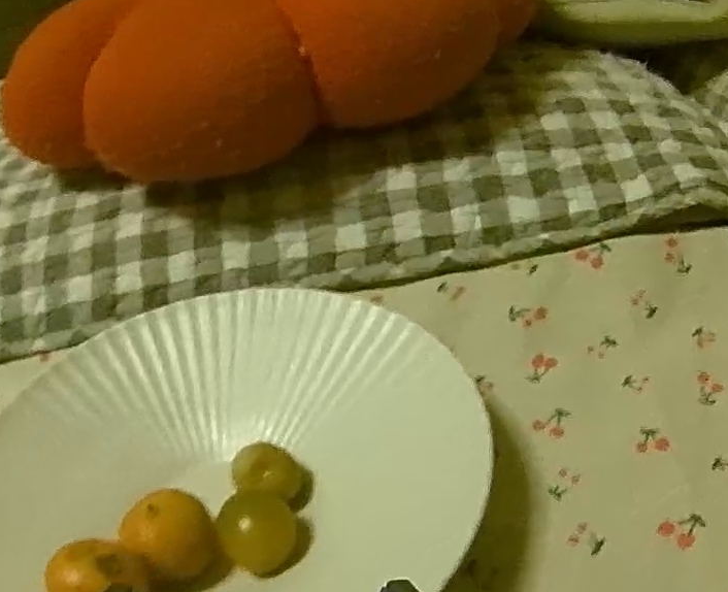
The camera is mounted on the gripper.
Input: Estimate the true distance between the ribbed white plate at pixel (260, 361) and the surface at (284, 302). Round it.
Output: 1 inch
Input: I'd like the distance from the camera to the ribbed white plate at pixel (260, 361).
A: 7 inches B: 2 inches C: 4 inches D: 13 inches
Output: D
Input: Could you estimate how far the orange pumpkin-shaped cushion at pixel (260, 43) is from the camera?
A: 15 inches B: 9 inches
Output: A
Input: distance from camera to the surface at (284, 302)?
A: 3 inches B: 13 inches C: 8 inches D: 5 inches
Output: B
Input: Let me know the depth of the surface at (690, 38).
A: 13 inches B: 20 inches C: 51 inches D: 32 inches
Output: B
